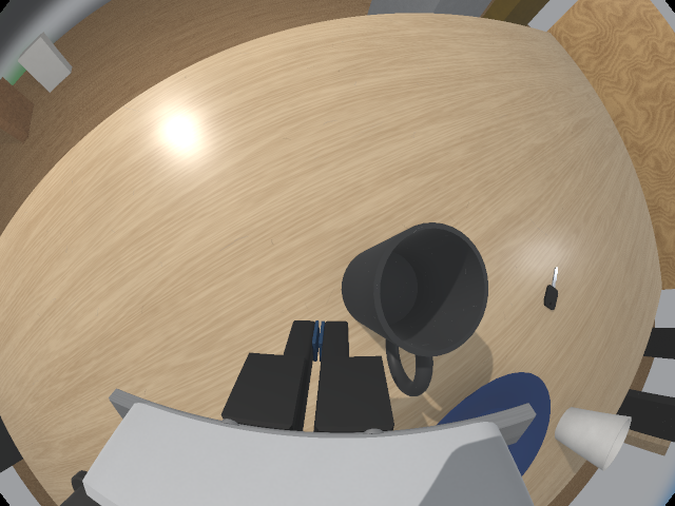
Q1. Estimate depth: the key at 552,293.
(1) 138mm
(2) 233mm
A1. 2

Q2. Looking at this photo, what's the depth of the mug at 419,296?
(1) 104mm
(2) 200mm
A2. 2

Q3. Let me check the distance from the spot at 186,40 to the mug at 419,296.
(1) 10339mm
(2) 4755mm
(3) 2187mm
(4) 1006mm
A3. 3

Q4. How far is the spot at 536,205 beyond the spot at 427,423 as seen from the camera?
(1) 50mm
(2) 23mm
A4. 1

Q5. Compute the depth of the spot at 78,124 in camera coordinates.
(1) 993mm
(2) 2510mm
(3) 1579mm
(4) 625mm
A5. 1

Q6. Which is closer to the camera if you compare the spot at 186,40 and the spot at 524,444?
(1) the spot at 186,40
(2) the spot at 524,444
A6. 2

Q7. Give the depth of the spot at 170,85 relative to the camera.
(1) 66mm
(2) 114mm
(3) 198mm
A7. 3

Q8. How far does the spot at 122,129 lie from the point of view of this shot?
(1) 402mm
(2) 871mm
(3) 185mm
(4) 1891mm
A8. 3

